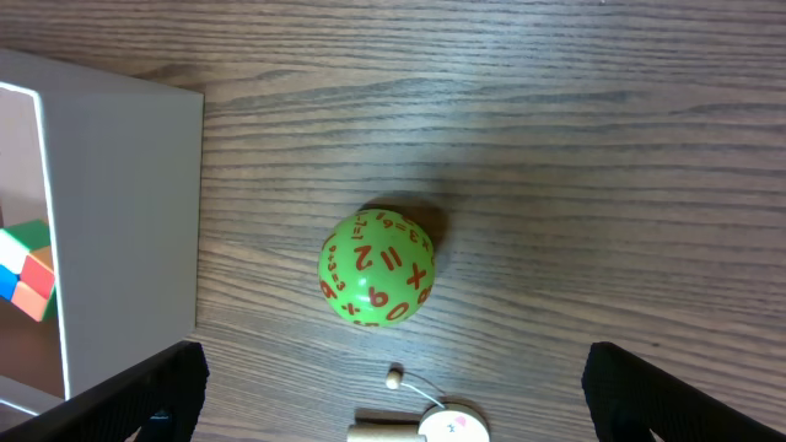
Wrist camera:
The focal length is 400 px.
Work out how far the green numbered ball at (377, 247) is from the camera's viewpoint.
Close to 0.198 m.
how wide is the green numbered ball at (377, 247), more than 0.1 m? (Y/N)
N
